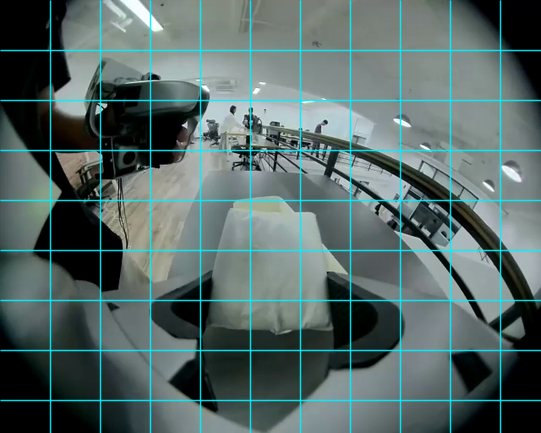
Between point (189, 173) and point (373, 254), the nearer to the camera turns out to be point (373, 254).
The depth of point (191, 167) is 295 cm.
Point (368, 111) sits 290 cm from the camera.
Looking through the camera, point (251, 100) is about 491 cm away.
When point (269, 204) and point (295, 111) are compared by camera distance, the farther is point (295, 111).
